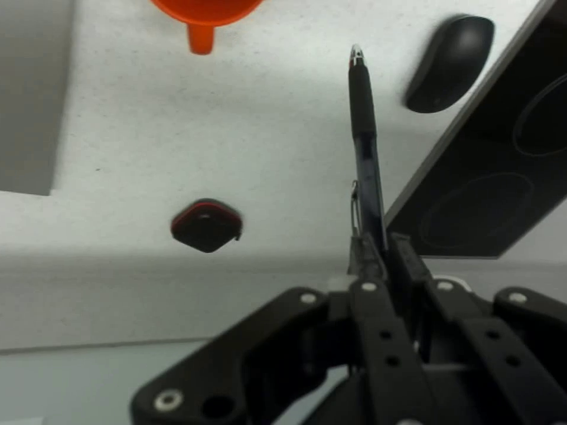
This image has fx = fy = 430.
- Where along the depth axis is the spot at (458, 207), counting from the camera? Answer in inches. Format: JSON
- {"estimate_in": 24.6}
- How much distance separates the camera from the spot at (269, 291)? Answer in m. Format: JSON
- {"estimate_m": 0.685}
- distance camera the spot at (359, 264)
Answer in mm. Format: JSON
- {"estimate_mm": 149}
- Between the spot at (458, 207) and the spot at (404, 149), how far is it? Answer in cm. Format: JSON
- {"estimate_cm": 16.2}
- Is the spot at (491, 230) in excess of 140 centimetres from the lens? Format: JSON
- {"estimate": false}
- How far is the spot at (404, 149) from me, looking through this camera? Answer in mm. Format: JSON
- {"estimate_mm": 527}
